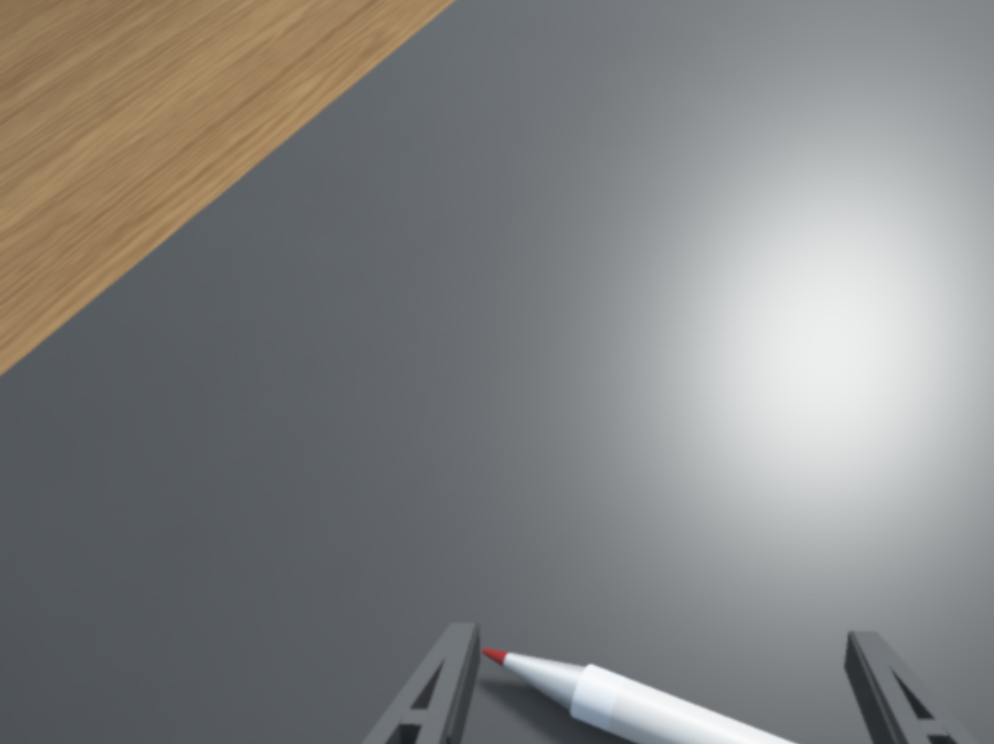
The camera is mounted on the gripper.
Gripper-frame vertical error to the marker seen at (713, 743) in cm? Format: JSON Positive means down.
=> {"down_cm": 3.8}
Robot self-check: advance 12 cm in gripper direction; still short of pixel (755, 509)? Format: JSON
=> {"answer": false}
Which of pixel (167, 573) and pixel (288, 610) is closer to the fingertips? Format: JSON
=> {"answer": "pixel (288, 610)"}
